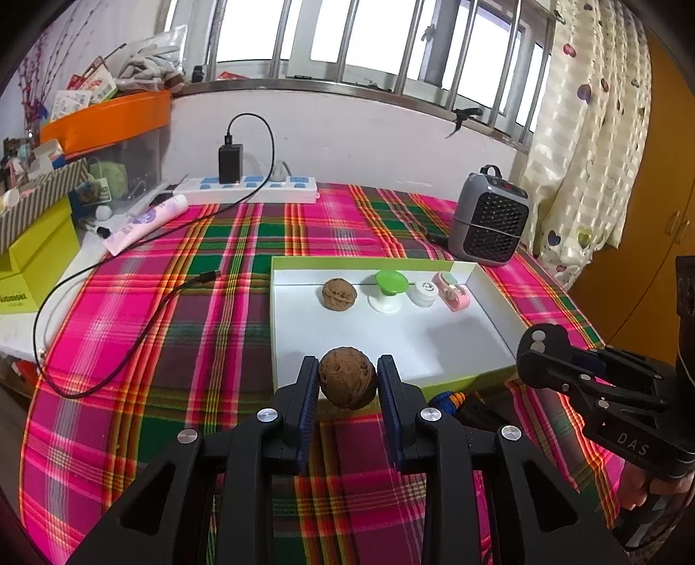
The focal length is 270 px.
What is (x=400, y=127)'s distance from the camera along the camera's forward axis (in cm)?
51.7

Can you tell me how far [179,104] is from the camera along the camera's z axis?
37.8 centimetres

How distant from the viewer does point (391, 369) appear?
0.10 metres

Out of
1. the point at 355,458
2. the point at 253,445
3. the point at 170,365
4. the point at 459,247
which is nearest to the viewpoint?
the point at 253,445

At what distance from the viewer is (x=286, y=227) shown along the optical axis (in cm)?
35.4

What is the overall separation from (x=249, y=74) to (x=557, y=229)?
3.074 feet

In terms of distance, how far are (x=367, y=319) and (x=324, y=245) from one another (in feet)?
0.42

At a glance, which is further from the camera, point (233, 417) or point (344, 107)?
point (344, 107)

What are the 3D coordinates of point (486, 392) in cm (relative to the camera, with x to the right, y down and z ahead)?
(12.3, 8.6, 20.2)

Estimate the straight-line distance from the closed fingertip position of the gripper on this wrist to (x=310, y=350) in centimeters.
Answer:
8.7

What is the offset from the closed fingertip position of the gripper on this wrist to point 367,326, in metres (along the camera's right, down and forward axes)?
(0.019, -0.006, 0.113)

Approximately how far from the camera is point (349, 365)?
0.352ft

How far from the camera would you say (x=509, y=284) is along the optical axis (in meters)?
0.35

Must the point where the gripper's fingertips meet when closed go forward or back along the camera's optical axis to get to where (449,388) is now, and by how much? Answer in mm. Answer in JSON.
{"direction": "forward", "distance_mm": 44}

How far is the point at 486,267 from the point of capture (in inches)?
14.46

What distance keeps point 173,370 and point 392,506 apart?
18.8cm

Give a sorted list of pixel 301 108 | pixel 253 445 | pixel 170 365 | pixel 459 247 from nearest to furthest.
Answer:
pixel 253 445 < pixel 170 365 < pixel 459 247 < pixel 301 108

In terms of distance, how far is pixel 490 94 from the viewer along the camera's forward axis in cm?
51.7

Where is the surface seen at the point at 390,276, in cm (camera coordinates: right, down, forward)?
(4.1, -1.8, 25.5)

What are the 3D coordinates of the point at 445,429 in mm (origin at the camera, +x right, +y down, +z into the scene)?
(29, 40, 69)

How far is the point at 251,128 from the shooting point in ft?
1.53

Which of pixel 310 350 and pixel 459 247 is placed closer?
pixel 310 350

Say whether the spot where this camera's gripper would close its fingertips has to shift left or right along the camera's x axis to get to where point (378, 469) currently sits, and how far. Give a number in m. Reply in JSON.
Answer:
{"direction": "right", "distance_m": 0.021}

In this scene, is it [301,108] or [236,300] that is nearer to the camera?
[236,300]

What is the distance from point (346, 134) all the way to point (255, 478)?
0.61 meters

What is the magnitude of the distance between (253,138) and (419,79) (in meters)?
0.45

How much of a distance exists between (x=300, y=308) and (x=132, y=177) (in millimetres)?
431
